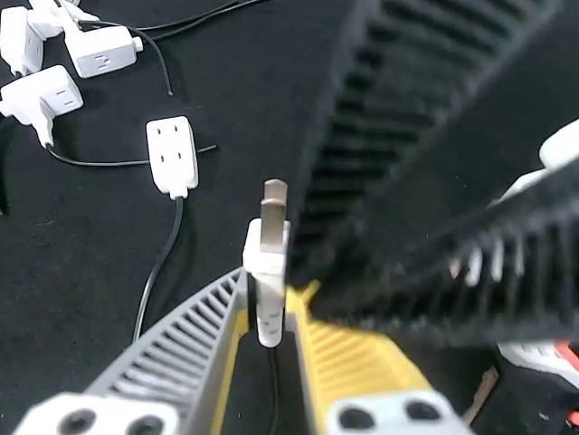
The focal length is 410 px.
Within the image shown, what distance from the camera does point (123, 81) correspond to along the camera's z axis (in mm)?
347

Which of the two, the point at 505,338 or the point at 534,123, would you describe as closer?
the point at 505,338

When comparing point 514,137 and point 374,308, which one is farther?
point 514,137

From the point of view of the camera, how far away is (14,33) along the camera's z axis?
0.338 m

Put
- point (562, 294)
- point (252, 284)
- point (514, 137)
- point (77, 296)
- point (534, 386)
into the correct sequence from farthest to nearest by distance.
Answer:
point (514, 137) → point (77, 296) → point (534, 386) → point (252, 284) → point (562, 294)

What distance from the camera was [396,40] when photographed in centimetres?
6.3

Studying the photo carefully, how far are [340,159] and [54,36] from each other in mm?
393

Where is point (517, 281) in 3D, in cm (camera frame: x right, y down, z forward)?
(3.9, 1.1, 6.7)

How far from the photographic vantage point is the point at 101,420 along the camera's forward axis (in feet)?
0.222

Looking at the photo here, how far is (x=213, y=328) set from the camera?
0.099 meters

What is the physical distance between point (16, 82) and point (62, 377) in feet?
0.715

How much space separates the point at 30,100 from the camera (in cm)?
31.1

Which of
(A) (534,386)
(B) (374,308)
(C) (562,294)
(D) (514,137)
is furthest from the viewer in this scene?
(D) (514,137)

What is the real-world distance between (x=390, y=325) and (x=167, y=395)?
0.146 feet

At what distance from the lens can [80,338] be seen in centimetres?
26.1

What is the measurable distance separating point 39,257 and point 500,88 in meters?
0.369

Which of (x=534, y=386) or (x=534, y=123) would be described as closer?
(x=534, y=386)

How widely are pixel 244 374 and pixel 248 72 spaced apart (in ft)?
0.775

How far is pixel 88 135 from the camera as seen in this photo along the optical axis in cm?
32.5

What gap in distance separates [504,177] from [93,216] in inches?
11.64

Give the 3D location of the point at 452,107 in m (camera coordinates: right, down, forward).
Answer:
(0.026, -0.016, 0.063)

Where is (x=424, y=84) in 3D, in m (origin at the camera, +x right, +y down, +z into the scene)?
(0.022, -0.020, 0.064)

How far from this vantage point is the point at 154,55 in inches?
14.08
